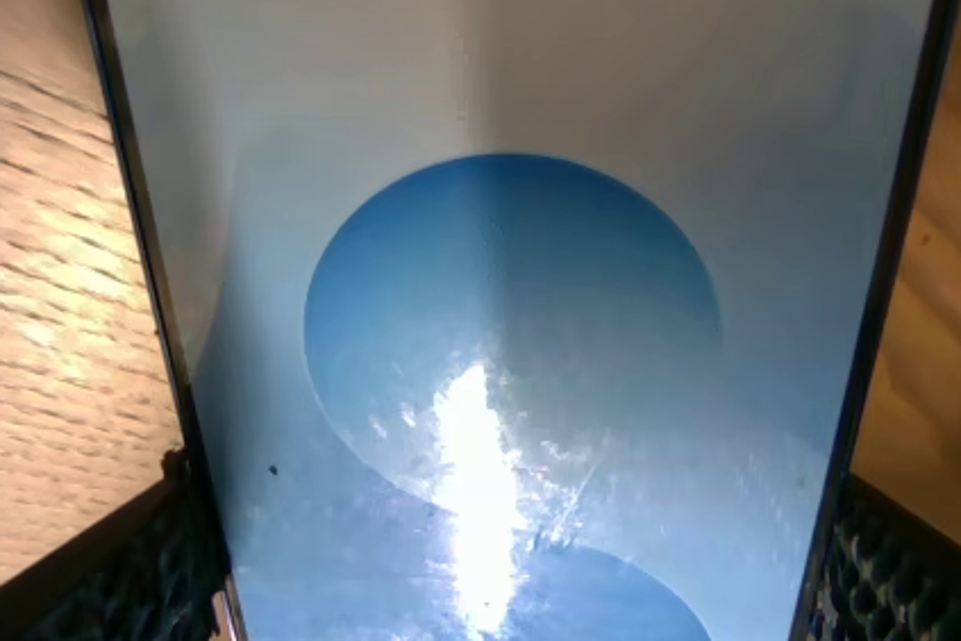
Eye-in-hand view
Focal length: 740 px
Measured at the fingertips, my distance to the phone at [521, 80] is 57 millimeters.
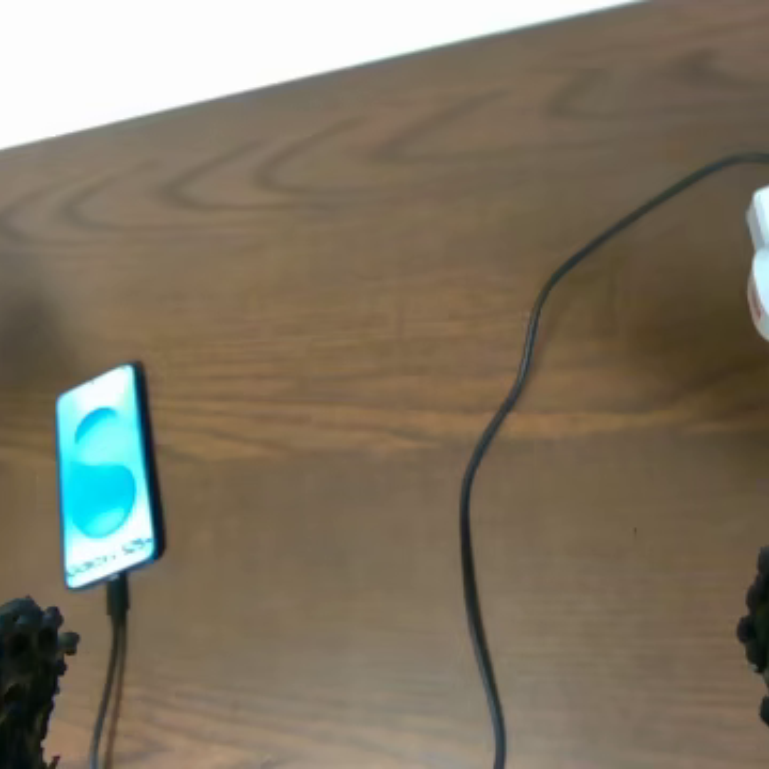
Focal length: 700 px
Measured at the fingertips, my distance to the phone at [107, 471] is 437 millimeters.
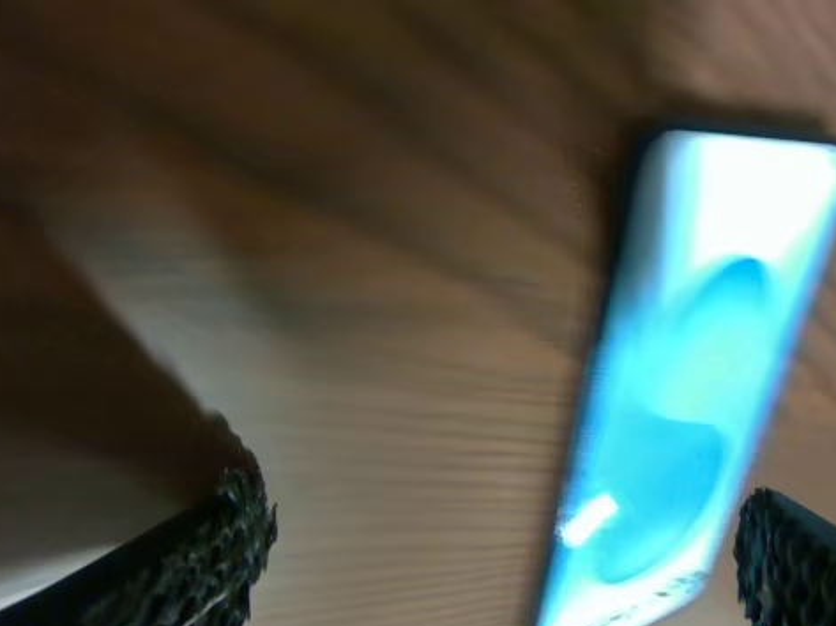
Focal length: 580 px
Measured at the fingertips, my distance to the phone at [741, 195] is 85 millimeters.
